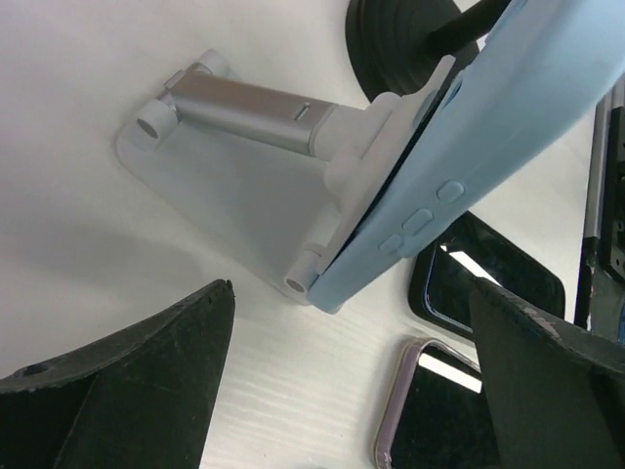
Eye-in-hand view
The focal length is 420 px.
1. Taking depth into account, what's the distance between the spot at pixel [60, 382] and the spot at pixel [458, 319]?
It comes to 21.7 cm.
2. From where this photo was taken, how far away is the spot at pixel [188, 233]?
18.1 cm or so.
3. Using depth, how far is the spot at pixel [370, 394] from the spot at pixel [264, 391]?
Looks like 5.9 cm.
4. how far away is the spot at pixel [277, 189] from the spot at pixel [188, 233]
approx 4.7 cm
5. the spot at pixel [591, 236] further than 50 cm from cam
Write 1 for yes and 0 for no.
0
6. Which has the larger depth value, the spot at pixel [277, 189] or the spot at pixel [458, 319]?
My answer is the spot at pixel [458, 319].
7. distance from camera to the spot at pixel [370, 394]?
I'd estimate 21.4 cm.
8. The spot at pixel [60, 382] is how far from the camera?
7.0 cm, roughly.
